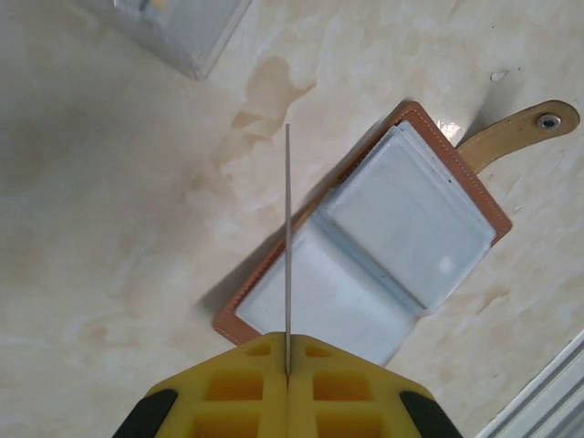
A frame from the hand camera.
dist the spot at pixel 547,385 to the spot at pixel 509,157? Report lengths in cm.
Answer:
About 18.1 cm apart.
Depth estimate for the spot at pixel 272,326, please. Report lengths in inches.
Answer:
7.5 in.
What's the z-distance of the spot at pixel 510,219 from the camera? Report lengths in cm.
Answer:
About 22.2 cm from the camera.
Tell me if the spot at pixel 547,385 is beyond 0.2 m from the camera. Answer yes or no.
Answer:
Yes.
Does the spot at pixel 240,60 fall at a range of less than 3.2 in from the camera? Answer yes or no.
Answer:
No.
